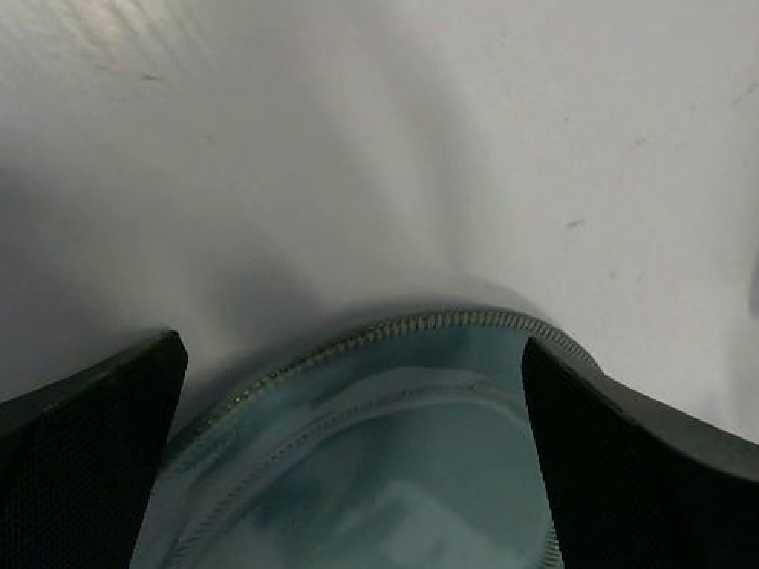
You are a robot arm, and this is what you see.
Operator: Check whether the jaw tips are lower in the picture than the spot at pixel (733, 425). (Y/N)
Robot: N.
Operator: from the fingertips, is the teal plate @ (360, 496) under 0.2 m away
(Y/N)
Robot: Y.
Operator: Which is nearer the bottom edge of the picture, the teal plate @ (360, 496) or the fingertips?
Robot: The teal plate @ (360, 496).
